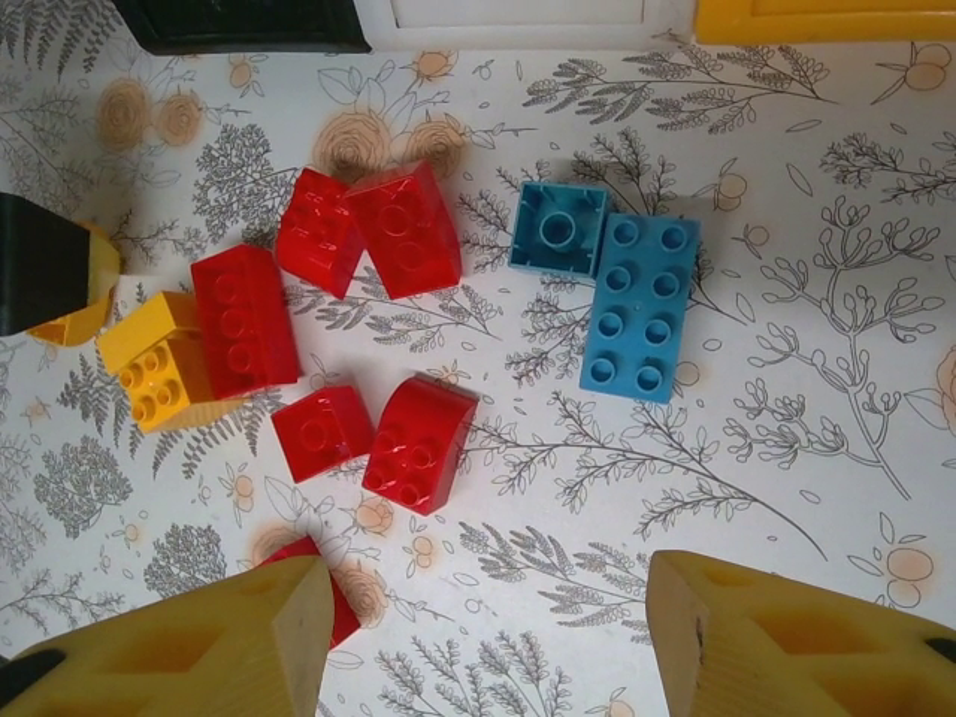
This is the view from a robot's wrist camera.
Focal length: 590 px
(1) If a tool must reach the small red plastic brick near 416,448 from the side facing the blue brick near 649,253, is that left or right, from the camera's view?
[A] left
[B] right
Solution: B
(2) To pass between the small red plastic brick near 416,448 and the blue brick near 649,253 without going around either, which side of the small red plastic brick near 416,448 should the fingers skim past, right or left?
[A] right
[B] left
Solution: A
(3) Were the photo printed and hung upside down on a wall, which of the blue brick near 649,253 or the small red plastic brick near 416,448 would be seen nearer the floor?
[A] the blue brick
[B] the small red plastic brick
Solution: A
